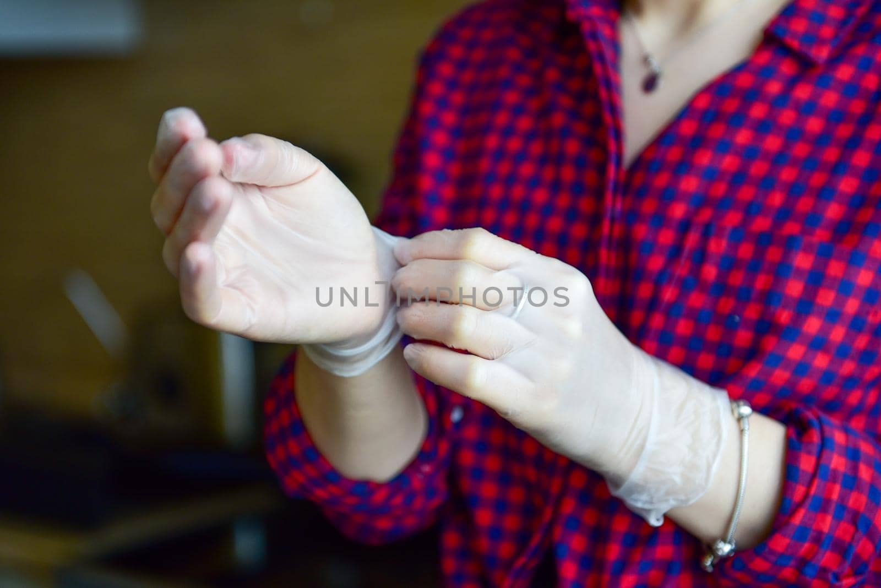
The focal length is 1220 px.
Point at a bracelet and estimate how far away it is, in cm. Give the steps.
Position in the image: (732, 526)
Endpoints: (711, 570), (748, 402)
Size in pixels = √((748 - 711)² + (570 - 402)²) = 172 px
Actual size ≈ 7.7 cm
Depth = focal length · actual size / size in pixels = 1220 · 7.7 / 172 = 54.6 cm
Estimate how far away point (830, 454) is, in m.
0.532
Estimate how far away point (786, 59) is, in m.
0.592
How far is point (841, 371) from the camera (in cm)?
55.2
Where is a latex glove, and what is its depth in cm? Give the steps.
Position in the image: (559, 366)
Endpoints: (395, 248), (709, 477)
Size in pixels = √((709 - 395)² + (477 - 248)²) = 389 px
Actual size ≈ 16.4 cm
Depth = focal length · actual size / size in pixels = 1220 · 16.4 / 389 = 51.4 cm
